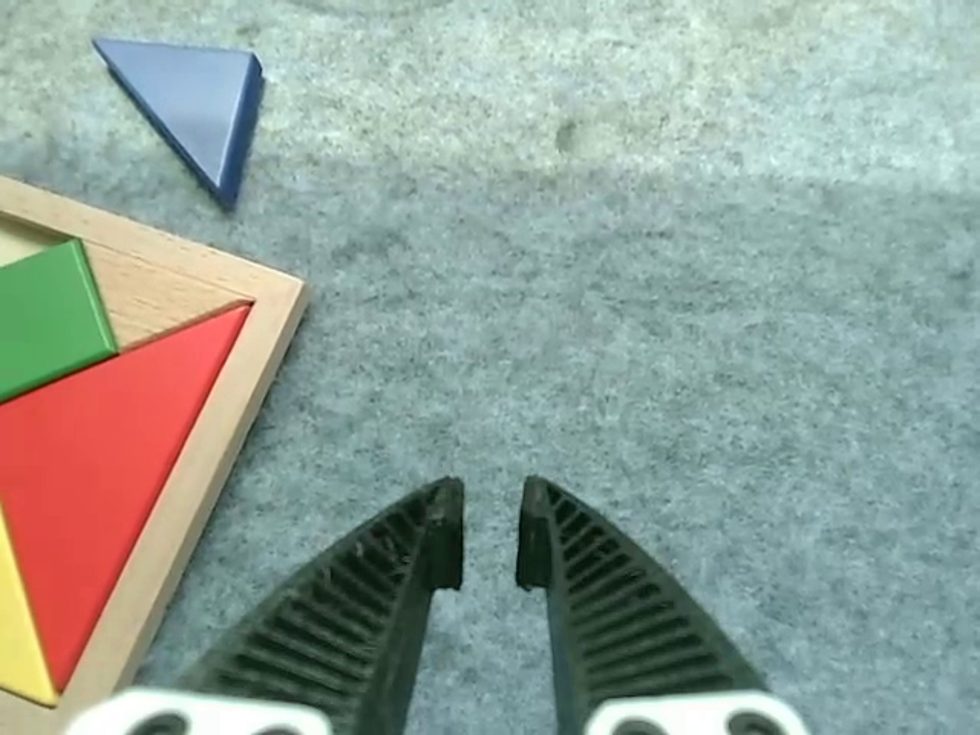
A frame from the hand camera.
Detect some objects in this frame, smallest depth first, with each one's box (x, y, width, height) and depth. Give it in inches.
- yellow block: [0, 511, 58, 195], 5.8 in
- red triangle block: [0, 306, 248, 385], 6.3 in
- wooden puzzle tray: [0, 178, 308, 557], 6.6 in
- green block: [0, 240, 118, 161], 6.7 in
- yellow block: [84, 242, 166, 110], 6.8 in
- blue triangle block: [93, 38, 170, 172], 7.6 in

